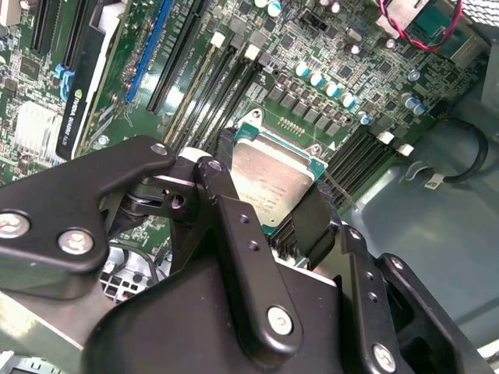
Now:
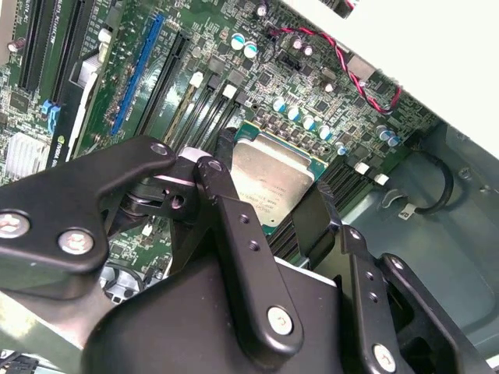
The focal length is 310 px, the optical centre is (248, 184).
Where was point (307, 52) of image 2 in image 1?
[334, 9]
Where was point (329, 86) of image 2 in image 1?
[355, 47]
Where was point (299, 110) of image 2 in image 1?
[321, 76]
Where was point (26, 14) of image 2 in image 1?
out of view
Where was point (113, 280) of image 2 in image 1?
[122, 263]
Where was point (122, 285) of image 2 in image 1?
[131, 270]
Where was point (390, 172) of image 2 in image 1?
[414, 143]
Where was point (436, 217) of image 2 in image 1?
[467, 185]
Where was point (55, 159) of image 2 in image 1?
[71, 116]
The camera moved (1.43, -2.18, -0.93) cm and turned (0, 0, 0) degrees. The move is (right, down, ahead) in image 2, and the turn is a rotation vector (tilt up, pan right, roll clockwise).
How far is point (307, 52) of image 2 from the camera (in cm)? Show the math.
In image 1: (334, 9)
Lens distortion: small
With the camera's turn undone = (334, 9) rotated by (0, 0, 0) degrees = (334, 9)
Shift in y = 9 - 52 = -43 px
Pixels from centre = 9 - 184 = -175 px
Depth = (focal length × move down - pixels from centre × move ahead) / shift = (310 × (-2.18) - (-175) × (-0.93)) / (-43) = (-675.8 - 162.75) / (-43) = -838.55 / (-43) = 19.5 cm
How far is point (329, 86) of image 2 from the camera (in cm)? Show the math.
In image 1: (355, 47)
Lens distortion: small
With the camera's turn undone = (355, 47) rotated by (0, 0, 0) degrees = (355, 47)
Shift in y = 47 - 86 = -39 px
Pixels from centre = 47 - 184 = -137 px
Depth = (focal length × move down - pixels from centre × move ahead) / shift = (310 × (-2.18) - (-137) × (-0.93)) / (-39) = (-675.8 - 127.41) / (-39) = -803.21 / (-39) = 20.6 cm
